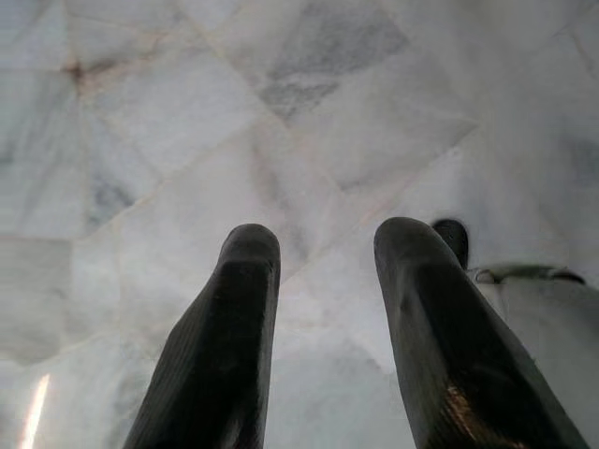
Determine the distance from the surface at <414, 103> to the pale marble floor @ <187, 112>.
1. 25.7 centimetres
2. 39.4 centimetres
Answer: 2
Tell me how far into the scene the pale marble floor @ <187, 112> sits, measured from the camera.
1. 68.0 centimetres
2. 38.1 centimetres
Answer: 1
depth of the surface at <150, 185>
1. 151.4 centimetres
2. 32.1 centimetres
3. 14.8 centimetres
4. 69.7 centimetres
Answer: 4
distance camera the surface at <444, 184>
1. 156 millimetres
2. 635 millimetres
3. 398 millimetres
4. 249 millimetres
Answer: 2
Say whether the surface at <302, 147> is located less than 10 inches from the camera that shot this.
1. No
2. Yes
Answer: 1
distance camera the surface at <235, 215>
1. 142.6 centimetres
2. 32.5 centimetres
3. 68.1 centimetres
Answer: 3
